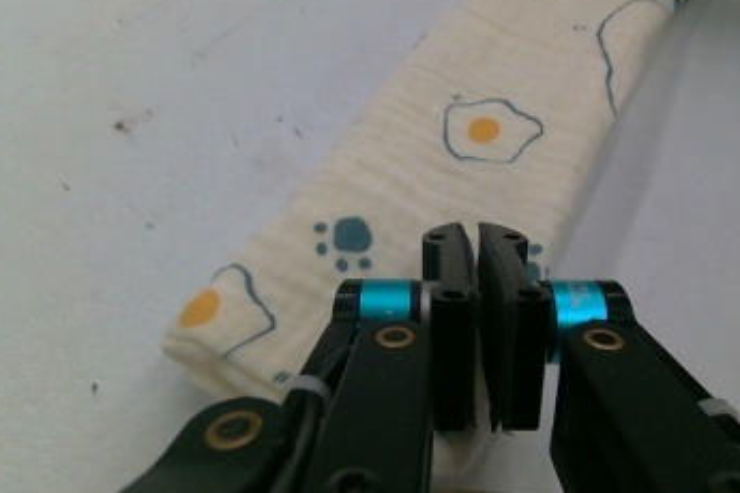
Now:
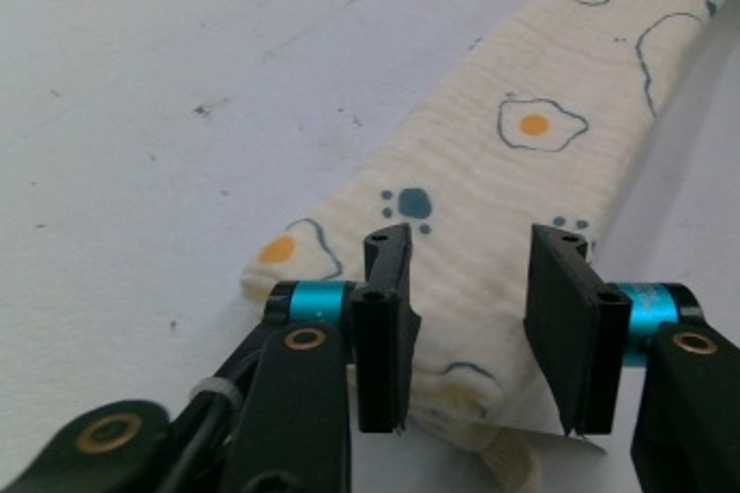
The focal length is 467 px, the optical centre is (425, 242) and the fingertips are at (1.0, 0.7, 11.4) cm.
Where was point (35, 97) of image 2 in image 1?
out of view
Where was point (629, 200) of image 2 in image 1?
[585, 216]
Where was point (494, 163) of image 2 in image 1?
[440, 181]
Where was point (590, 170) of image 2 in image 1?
[545, 182]
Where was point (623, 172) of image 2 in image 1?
[580, 183]
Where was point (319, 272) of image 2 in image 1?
[249, 330]
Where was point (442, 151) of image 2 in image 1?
[383, 170]
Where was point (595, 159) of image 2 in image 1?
[550, 169]
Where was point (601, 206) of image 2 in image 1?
[555, 226]
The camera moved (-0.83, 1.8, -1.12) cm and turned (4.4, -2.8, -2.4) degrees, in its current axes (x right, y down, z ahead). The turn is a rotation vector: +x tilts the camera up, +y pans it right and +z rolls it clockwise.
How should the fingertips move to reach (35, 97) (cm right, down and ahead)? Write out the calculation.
In image 1: out of view, so can't triangulate
Estimated depth ≈ 17.6 cm
Right of the camera ≈ -14.9 cm
Down from the camera ≈ -5.5 cm
Offset = (right, down, depth) - fingertips = (-14.9, -5.5, 17.6) - (1.0, 0.7, 11.4) = (-15.9, -6.2, 6.2) cm
Would closing now pinch that exact spot? no
